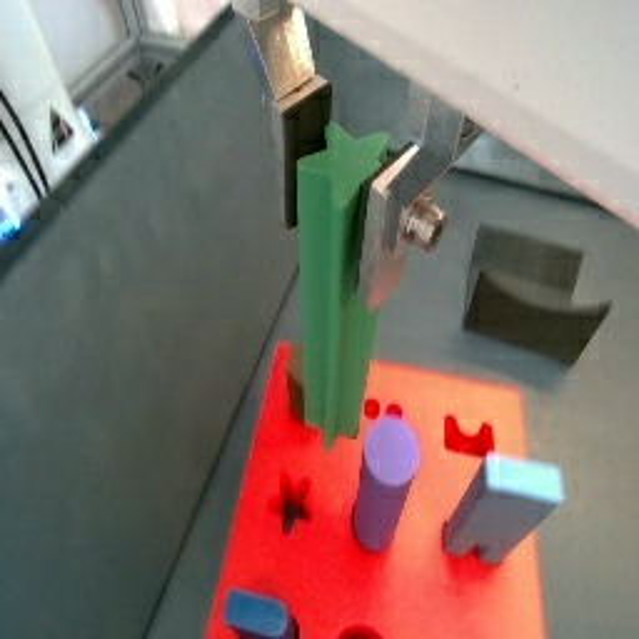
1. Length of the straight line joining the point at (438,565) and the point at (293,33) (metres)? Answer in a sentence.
The 3D distance between the point at (438,565) and the point at (293,33) comes to 0.283 m.
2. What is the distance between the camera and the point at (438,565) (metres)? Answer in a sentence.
The point at (438,565) lies at roughly 0.290 m from the camera.
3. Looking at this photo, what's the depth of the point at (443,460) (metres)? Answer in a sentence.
In this image, the depth of the point at (443,460) is roughly 0.328 m.
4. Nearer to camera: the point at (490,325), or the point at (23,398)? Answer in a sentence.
Between the point at (490,325) and the point at (23,398), the one closer to the camera is the point at (23,398).
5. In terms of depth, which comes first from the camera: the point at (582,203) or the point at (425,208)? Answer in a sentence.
From the camera's viewpoint, the closer of the point at (582,203) and the point at (425,208) is the point at (425,208).
